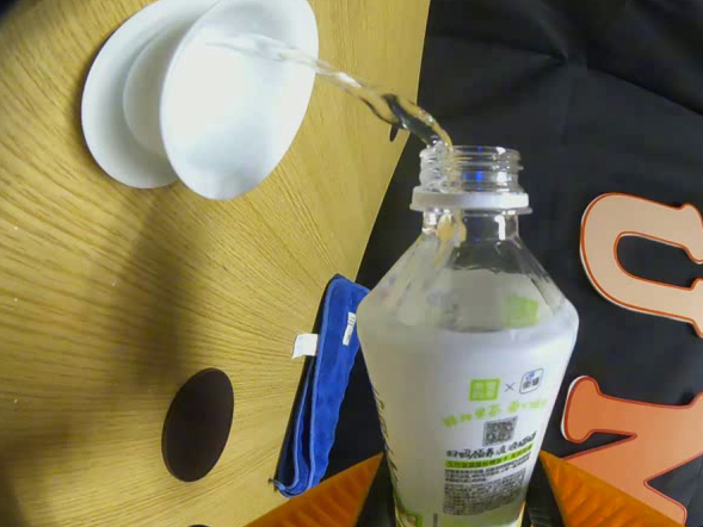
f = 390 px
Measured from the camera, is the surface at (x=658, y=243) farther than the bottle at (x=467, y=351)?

Yes.

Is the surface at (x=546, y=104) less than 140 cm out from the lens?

Yes.

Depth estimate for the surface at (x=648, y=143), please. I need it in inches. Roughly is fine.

Depth: 25 in.

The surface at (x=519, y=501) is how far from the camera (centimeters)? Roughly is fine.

I'd estimate 9 cm.

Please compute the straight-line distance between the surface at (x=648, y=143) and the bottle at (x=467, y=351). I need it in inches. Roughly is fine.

I'd say 36 in.

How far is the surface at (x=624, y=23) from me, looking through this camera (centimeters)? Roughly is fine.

It's about 52 cm away.

